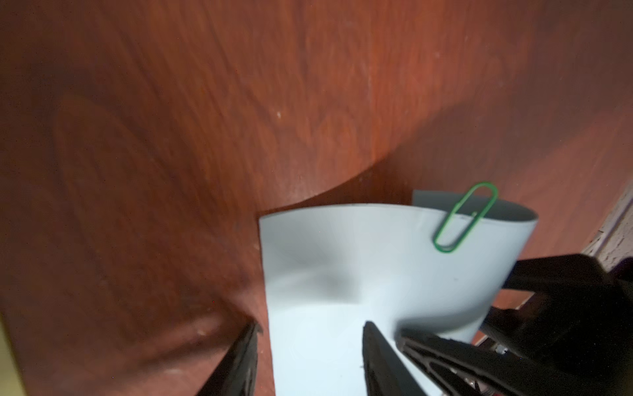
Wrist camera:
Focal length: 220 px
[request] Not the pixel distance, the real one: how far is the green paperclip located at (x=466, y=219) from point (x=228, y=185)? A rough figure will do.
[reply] 100 millimetres.
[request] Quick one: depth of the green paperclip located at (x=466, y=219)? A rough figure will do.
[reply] 99 millimetres.
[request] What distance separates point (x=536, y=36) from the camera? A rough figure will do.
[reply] 103 millimetres.
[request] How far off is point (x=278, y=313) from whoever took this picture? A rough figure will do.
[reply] 98 millimetres.
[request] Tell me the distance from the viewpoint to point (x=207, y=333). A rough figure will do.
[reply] 85 millimetres.
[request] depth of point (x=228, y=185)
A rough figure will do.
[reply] 66 millimetres.
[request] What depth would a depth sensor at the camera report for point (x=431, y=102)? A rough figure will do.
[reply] 90 millimetres.
